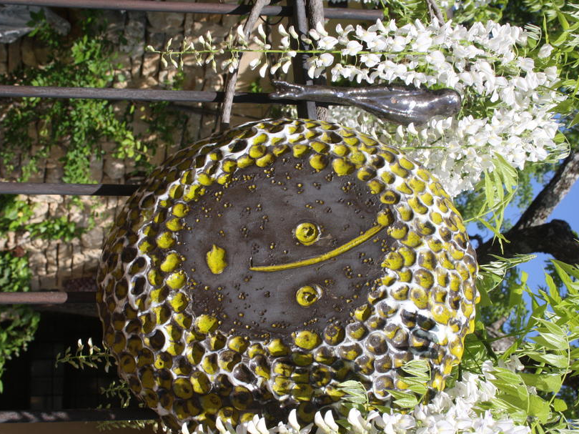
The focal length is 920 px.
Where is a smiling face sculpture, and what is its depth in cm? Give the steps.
Location: (282, 274)
Edges: (100, 304), (467, 243)
Apparent size = √((467 - 100)² + (304 - 243)²) = 372 px
Actual size ≈ 33.4 cm
Depth = focal length · actual size / apparent size = 920 · 33.4 / 372 = 82.6 cm
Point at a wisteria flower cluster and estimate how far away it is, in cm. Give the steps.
Location: (426, 63)
Edges: (169, 45), (559, 119)
Apparent size = √((559 - 169)² + (119 - 45)²) = 397 px
Actual size ≈ 42.2 cm
Depth = focal length · actual size / apparent size = 920 · 42.2 / 397 = 97.8 cm
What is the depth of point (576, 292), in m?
0.899
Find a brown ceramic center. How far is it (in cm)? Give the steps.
Location: (281, 239)
Edges: (183, 269), (385, 232)
Apparent size = √((385 - 183)² + (269 - 232)²) = 205 px
Actual size ≈ 18.4 cm
Depth = focal length · actual size / apparent size = 920 · 18.4 / 205 = 82.6 cm
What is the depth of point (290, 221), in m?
0.826
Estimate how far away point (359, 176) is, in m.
0.841
